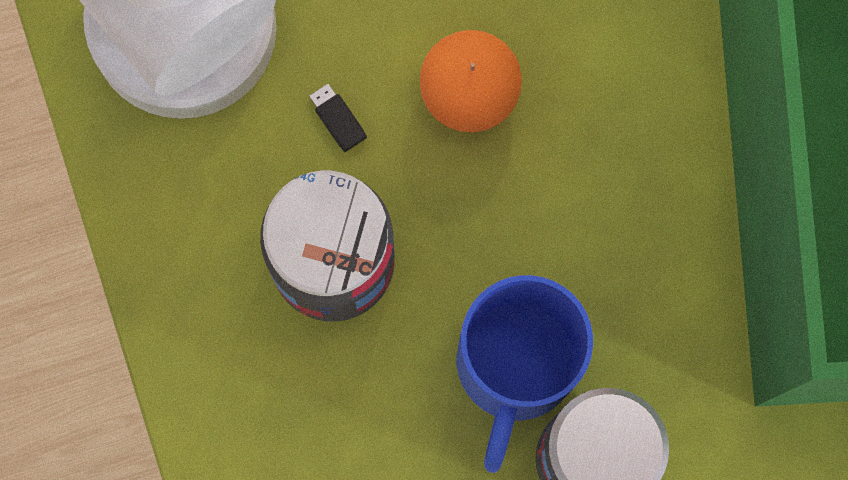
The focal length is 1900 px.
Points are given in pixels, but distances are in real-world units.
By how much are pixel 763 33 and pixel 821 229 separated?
163 millimetres

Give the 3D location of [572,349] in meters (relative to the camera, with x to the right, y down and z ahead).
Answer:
(0.091, 0.067, 1.161)

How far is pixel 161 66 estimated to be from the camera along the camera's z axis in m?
1.068

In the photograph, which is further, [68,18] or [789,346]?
[68,18]

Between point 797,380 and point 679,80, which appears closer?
point 797,380

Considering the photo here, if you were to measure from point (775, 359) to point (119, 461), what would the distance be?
862mm

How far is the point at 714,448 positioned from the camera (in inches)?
45.64

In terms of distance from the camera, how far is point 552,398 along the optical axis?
106.2 cm

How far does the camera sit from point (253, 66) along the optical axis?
3.821 feet

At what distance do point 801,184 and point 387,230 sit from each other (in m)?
0.231

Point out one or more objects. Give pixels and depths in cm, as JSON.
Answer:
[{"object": "plug", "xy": [338, 118], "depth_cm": 118.5}]

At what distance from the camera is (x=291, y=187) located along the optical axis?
1073 mm

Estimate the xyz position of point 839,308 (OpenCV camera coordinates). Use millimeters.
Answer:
(257, 42, 1171)

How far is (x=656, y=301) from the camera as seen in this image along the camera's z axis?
3.853ft

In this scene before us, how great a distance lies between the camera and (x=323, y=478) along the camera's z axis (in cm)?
115.4

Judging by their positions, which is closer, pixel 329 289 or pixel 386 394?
pixel 329 289

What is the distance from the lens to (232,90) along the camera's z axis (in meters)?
1.163

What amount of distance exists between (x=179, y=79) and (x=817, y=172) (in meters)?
0.400
